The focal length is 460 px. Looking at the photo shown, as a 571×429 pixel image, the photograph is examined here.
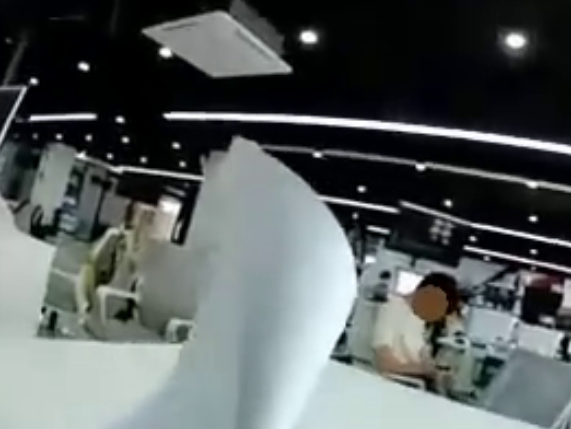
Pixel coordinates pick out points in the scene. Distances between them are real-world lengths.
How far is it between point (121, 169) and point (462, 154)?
4.103m

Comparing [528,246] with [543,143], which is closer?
[543,143]

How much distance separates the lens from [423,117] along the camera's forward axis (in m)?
4.599

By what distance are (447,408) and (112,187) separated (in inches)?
203.41

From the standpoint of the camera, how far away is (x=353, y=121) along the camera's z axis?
4.832 m

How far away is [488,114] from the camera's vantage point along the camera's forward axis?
4.090m

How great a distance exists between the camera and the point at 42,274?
203.5cm

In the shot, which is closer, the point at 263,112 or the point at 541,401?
the point at 541,401

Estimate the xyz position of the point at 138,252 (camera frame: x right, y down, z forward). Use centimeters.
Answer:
(-96.6, 25.1, 294.2)

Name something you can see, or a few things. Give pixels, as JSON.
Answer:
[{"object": "seated person", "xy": [405, 327]}]

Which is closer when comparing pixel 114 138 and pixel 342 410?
pixel 342 410

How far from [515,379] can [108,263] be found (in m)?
2.288

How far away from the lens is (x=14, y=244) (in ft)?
6.275

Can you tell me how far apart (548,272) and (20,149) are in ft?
22.619

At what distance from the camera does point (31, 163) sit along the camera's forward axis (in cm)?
514.3

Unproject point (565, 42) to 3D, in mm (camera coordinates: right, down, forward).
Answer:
(1995, -1216, 2664)

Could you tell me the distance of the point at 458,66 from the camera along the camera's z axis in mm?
3516

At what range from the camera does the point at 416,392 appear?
1040 mm
